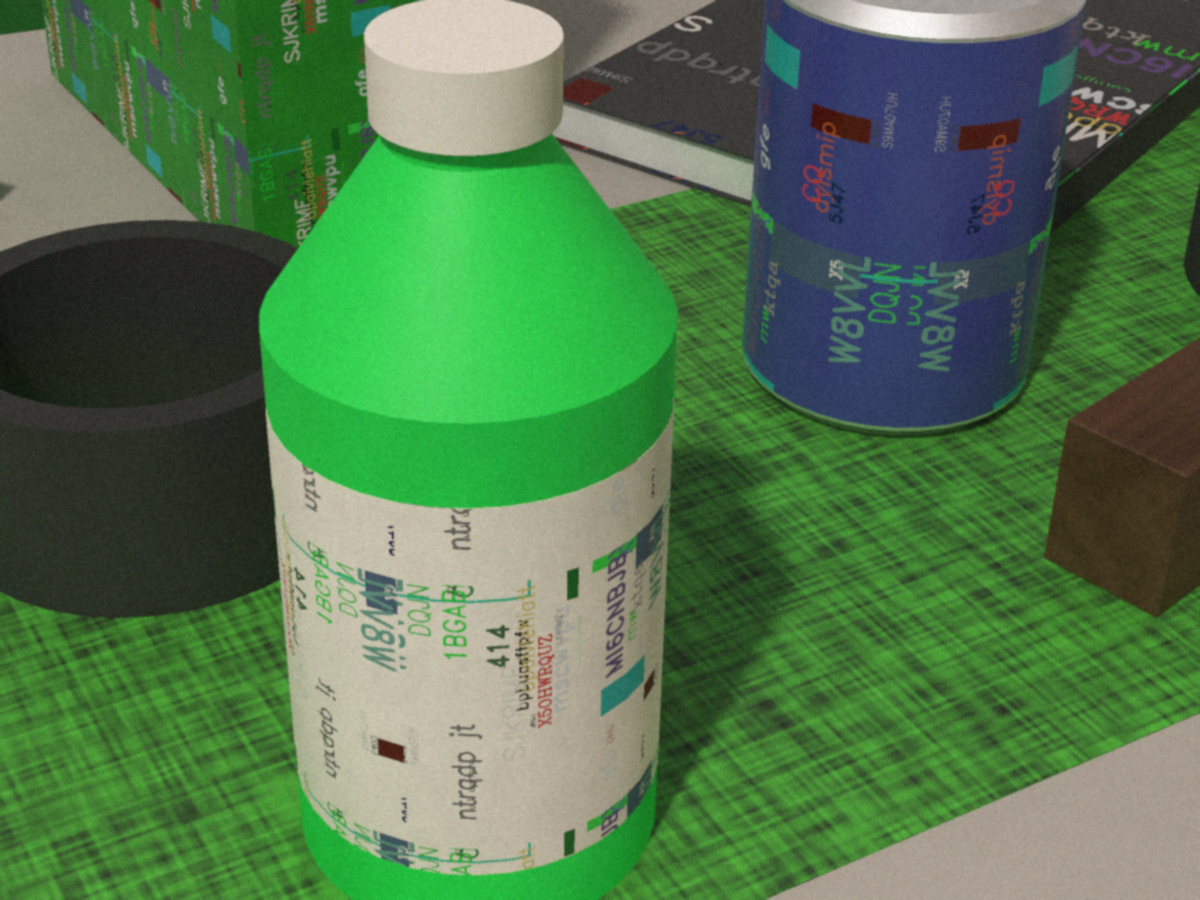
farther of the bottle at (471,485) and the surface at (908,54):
The surface at (908,54)
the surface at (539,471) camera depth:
31 centimeters
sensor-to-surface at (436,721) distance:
34 centimeters
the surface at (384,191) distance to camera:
31 centimeters
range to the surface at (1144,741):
41 centimeters
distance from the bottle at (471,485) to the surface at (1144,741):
17 centimeters
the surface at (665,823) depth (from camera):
39 centimeters
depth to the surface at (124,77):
61 centimeters
